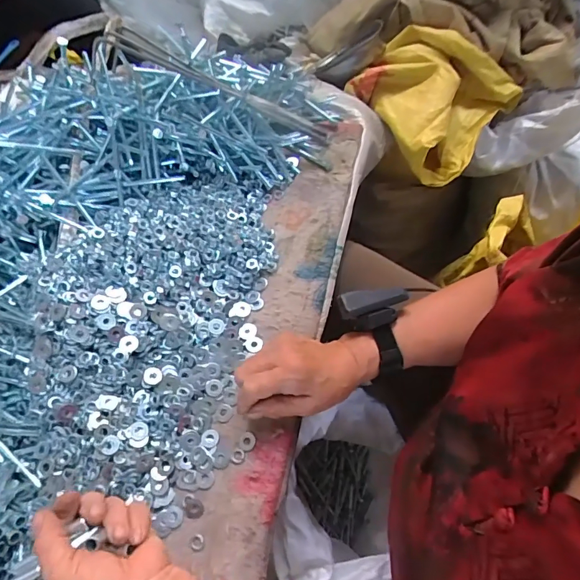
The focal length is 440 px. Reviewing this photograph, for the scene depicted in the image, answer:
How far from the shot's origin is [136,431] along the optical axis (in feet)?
1.475

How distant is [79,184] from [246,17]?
56.6 cm

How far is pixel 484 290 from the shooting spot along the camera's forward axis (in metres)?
0.465

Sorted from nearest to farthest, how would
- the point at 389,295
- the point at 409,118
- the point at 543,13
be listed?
the point at 389,295, the point at 409,118, the point at 543,13

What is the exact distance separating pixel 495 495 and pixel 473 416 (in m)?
0.060

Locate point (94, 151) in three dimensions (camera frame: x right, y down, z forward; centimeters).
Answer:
(-25.3, -18.0, 56.6)

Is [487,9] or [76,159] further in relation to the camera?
[487,9]

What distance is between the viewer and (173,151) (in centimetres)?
57.0

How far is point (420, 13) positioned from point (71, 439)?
805 mm

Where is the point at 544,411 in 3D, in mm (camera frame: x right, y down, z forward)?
(162, 78, 278)

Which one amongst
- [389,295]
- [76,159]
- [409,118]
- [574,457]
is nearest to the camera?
[574,457]

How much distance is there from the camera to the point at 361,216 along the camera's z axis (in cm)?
86.7

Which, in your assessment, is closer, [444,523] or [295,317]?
[444,523]

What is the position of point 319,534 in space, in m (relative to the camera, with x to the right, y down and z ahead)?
(0.034, 0.284, 0.506)

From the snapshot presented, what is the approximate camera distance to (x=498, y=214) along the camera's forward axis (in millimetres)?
670

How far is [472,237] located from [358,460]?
0.533 metres

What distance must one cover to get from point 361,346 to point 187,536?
254 mm

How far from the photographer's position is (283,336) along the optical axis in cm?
45.6

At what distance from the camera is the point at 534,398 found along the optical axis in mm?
288

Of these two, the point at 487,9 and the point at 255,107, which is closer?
the point at 255,107

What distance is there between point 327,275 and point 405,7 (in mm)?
513

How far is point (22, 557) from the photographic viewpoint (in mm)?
426

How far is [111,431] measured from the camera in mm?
449
